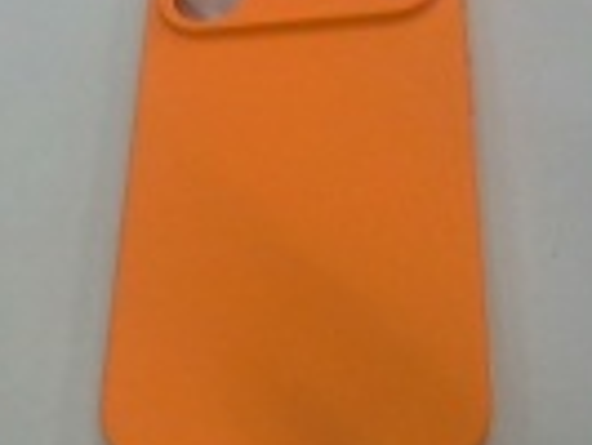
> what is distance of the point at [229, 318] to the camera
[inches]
About 7.7 inches from the camera.
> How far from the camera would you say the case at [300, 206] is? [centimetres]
20.6 centimetres.
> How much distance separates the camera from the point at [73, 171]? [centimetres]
Roughly 23.1 centimetres from the viewpoint.
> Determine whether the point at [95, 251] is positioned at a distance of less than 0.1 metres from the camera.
no
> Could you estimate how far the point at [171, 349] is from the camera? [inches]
Approximately 7.6 inches.
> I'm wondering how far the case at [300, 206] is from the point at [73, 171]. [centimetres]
That's roughly 6.0 centimetres.
